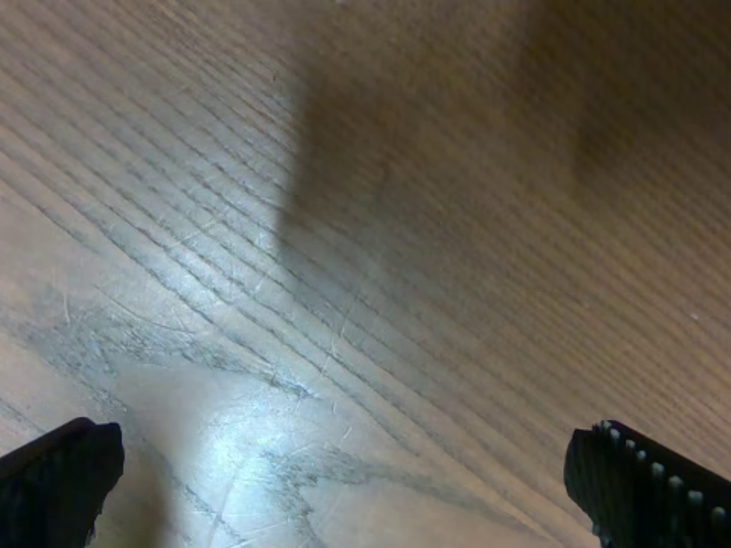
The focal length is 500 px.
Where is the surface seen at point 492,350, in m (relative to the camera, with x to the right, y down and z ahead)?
(0.043, 0.026, 0.171)

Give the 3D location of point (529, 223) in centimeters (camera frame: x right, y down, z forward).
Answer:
(5.1, -1.6, 15.8)

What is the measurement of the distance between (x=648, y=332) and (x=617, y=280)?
0.88 inches

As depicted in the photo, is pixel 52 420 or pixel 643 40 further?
pixel 52 420

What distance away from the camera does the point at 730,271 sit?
163 mm

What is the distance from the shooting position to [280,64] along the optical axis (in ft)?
0.471

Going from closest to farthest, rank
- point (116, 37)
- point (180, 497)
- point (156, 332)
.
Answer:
1. point (116, 37)
2. point (156, 332)
3. point (180, 497)

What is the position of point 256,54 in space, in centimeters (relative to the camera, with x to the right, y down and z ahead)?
(-3.2, -6.4, 14.3)

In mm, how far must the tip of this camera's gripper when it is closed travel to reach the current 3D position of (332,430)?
88

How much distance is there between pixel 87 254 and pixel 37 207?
21mm

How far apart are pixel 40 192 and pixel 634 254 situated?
19.2 centimetres

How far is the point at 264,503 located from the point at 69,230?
122 mm

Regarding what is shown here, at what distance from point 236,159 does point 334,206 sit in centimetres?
3.3

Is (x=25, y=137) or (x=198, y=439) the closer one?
(x=25, y=137)

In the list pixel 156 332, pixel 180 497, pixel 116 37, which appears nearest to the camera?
pixel 116 37

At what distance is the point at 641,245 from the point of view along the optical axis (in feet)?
0.525

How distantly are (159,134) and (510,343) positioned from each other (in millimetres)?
132

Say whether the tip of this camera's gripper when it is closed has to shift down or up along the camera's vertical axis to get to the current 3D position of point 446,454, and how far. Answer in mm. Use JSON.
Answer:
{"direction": "down", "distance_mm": 33}

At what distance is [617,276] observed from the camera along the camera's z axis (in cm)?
16.3

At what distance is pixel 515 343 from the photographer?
0.170 meters

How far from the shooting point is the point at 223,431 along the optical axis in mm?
180

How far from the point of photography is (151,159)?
151mm

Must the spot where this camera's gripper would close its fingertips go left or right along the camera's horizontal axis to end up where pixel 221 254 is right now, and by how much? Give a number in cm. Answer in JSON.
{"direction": "left", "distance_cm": 4.2}

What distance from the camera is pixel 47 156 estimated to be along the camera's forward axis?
15.1 cm

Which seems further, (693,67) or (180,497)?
(180,497)

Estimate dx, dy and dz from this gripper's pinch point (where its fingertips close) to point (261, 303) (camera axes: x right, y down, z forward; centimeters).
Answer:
(-3.0, -2.4, 7.0)

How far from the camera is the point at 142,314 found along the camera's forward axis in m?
0.166
